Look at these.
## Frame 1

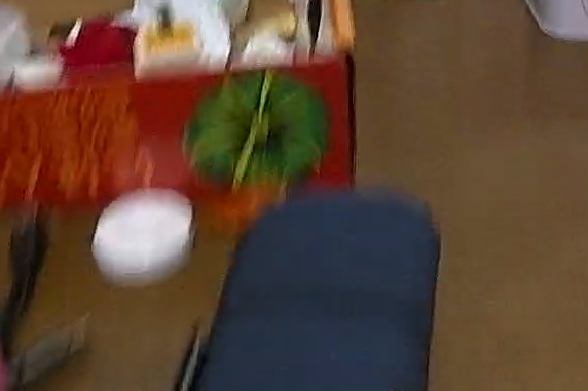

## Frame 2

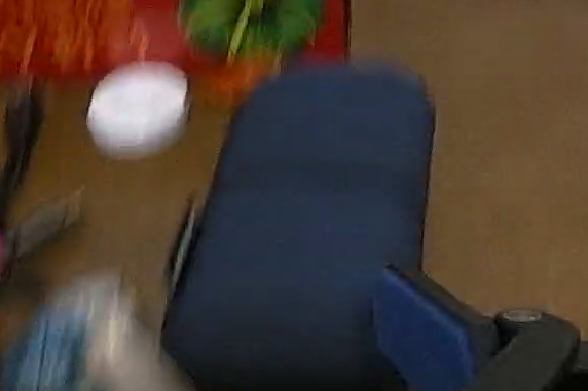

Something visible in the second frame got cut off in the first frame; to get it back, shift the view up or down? Down
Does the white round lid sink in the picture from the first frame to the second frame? No
